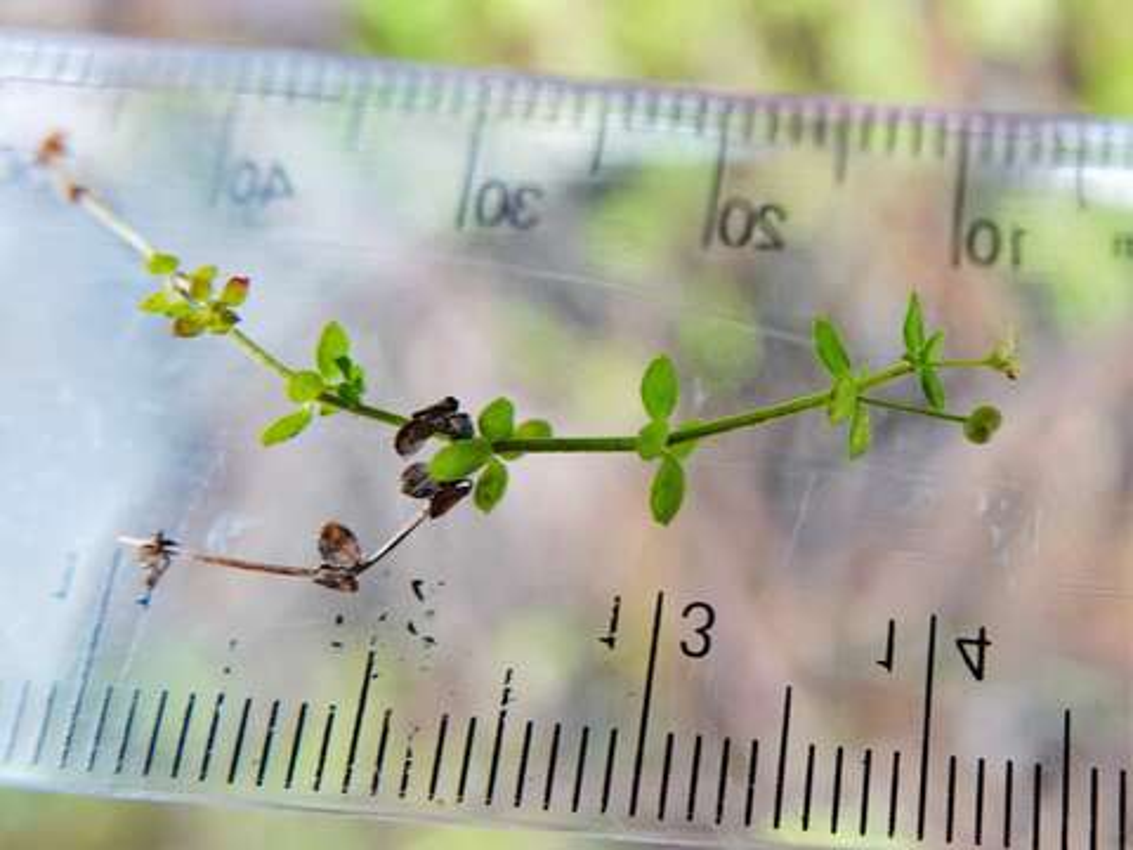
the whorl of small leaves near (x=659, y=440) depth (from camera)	3.1 in.
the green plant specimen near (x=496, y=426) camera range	3.1 in.
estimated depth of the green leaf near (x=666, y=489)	3.1 in.
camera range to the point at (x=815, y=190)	3.8 in.
